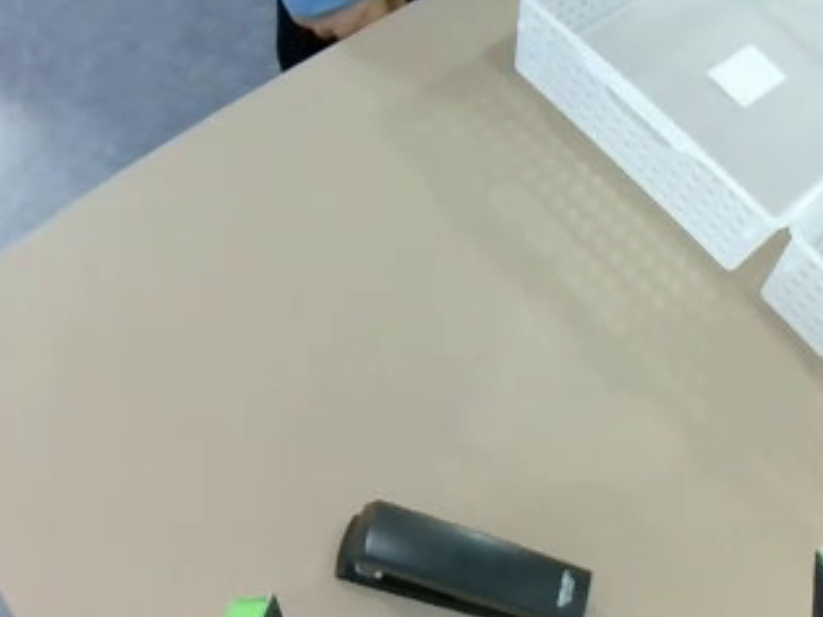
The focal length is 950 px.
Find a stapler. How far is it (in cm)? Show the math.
Pixel: (466, 571)
Edges: (342, 535), (587, 601)
Size in the image = sqrt((587 - 342)^2 + (601 - 535)^2) = 254 px
Physical size: about 11.7 cm
Distance from the camera = focal length * physical size / size in the image = 950 * 11.7 / 254 = 43.8 cm
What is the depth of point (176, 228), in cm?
51.8
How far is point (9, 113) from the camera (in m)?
1.589
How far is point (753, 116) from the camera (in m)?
0.611
